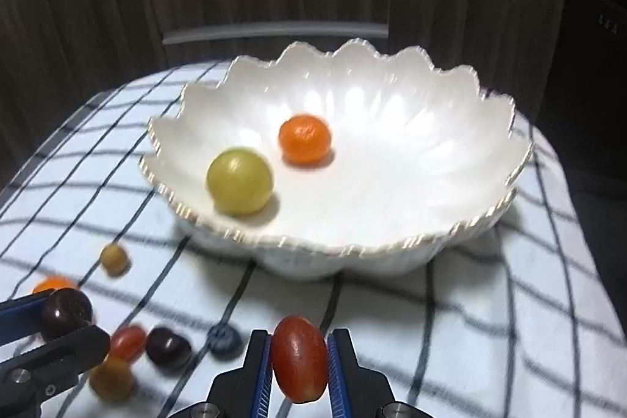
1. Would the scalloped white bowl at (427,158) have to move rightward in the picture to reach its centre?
no
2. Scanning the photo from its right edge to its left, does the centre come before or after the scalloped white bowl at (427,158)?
after
